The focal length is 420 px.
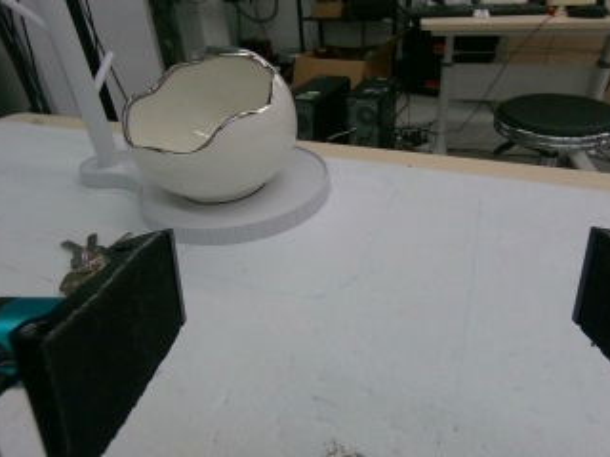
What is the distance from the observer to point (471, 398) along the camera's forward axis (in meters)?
0.193

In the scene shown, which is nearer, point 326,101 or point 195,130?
point 195,130

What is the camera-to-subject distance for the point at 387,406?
19.4 centimetres

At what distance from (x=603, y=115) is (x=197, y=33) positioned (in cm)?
186.4

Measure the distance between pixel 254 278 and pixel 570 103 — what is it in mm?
1165

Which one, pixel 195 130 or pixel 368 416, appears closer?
pixel 368 416

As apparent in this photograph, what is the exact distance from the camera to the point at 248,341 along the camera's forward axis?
23.6cm

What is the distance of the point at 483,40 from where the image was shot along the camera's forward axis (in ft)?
6.028

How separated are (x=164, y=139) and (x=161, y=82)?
4.9cm

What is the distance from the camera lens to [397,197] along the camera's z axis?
1.175ft

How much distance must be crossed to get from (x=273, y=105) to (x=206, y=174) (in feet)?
0.227

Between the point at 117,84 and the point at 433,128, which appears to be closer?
the point at 117,84

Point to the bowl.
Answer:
(218, 128)

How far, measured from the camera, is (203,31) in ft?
7.059

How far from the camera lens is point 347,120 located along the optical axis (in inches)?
73.38

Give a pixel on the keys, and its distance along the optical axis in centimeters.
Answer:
[92, 258], 31.5 centimeters

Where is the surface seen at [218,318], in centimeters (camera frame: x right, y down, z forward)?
(-5.2, 5.4, 25.3)

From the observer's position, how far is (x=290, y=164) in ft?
1.289

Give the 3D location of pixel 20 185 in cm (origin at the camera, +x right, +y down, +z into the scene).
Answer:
(-28.6, -4.3, 43.5)
